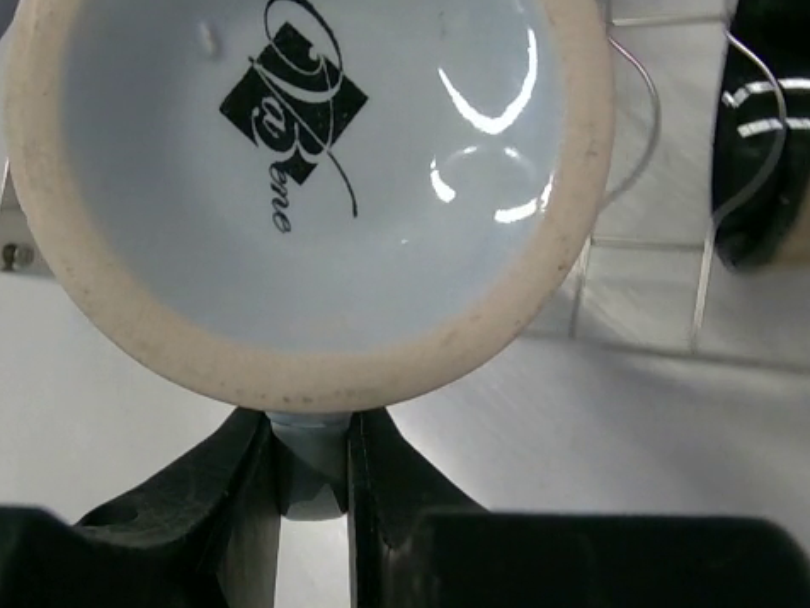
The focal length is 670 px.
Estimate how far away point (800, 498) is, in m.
0.239
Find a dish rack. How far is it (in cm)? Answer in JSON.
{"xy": [650, 292], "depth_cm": 26.8}
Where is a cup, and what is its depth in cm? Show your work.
Position in the image: (310, 133)
Opposite edges: (11, 159), (608, 159)
Apparent span = 608 − 11 = 597 px
Physical span ≈ 7.9 cm
Distance from the camera = focal length × physical span / apparent span = 670 × 7.9 / 597 = 8.9 cm
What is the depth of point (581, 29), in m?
0.089
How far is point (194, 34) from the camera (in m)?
0.091
